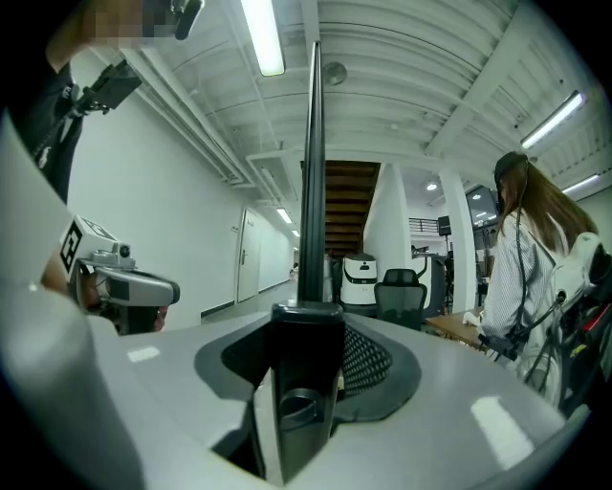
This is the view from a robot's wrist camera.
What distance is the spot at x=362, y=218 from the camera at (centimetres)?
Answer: around 297.2 centimetres
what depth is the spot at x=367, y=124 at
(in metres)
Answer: around 1.402 metres
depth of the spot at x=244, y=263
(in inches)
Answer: around 120.0 inches
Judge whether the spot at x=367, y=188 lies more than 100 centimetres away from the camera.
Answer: yes
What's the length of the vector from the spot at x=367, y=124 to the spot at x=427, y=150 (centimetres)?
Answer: around 101.3 centimetres
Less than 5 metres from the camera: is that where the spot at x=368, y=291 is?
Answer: yes
